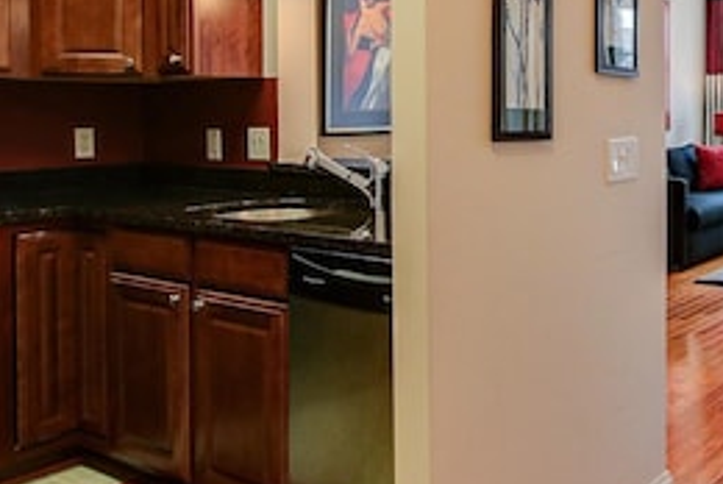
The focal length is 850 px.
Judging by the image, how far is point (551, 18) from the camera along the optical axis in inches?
79.9

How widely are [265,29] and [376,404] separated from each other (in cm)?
169

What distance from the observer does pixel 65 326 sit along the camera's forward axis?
126 inches

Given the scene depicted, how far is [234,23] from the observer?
10.6 feet

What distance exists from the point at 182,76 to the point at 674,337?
9.35 feet

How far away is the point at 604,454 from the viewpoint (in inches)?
92.0

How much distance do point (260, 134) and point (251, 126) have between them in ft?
0.20

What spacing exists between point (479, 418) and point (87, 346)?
1720 mm

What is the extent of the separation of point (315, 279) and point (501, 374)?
0.57m

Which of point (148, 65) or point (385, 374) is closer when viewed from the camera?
point (385, 374)

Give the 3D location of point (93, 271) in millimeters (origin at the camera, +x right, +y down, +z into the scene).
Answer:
(-870, 79, 3140)

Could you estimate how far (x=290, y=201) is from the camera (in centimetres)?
328

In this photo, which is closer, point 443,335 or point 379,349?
point 443,335

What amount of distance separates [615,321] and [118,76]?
2.00 metres

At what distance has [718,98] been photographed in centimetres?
802

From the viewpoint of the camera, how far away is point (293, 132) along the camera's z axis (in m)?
3.38

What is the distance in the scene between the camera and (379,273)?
2.12 metres

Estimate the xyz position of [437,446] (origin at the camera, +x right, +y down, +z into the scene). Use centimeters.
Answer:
(17, 42, 185)

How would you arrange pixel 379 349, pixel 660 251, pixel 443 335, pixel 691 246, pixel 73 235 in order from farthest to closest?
pixel 691 246, pixel 73 235, pixel 660 251, pixel 379 349, pixel 443 335

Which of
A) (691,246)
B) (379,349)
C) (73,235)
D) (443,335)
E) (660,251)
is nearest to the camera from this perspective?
(443,335)

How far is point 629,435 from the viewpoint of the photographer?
244 cm

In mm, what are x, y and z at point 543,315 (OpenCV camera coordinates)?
(453, 180, 2090)

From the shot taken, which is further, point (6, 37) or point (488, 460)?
point (6, 37)
